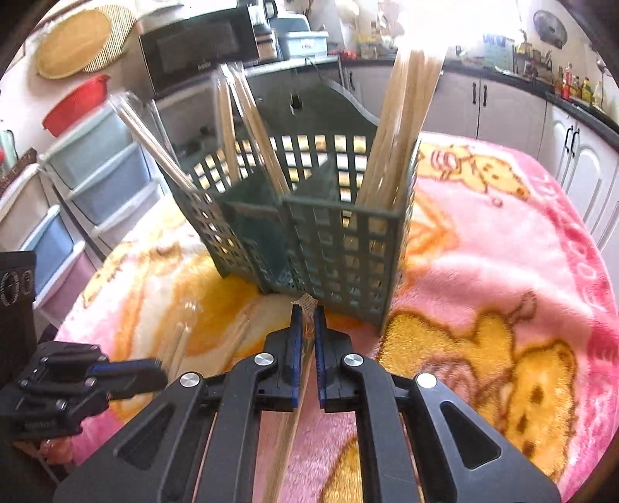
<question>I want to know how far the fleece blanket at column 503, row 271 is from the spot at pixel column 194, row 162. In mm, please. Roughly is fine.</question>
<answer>about 297 mm</answer>
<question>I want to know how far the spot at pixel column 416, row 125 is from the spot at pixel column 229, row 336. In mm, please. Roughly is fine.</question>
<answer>about 209 mm</answer>
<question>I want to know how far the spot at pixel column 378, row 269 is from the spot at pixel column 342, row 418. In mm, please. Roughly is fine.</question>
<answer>about 102 mm</answer>
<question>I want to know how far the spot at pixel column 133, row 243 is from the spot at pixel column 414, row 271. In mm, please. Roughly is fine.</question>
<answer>about 431 mm</answer>
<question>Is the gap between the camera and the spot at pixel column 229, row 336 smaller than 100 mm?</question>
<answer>no</answer>
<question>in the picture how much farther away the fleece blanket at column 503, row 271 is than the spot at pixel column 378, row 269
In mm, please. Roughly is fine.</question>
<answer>about 38 mm</answer>
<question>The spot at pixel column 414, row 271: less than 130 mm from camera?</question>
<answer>no</answer>
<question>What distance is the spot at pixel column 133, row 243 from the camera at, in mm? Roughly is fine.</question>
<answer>about 341 mm</answer>
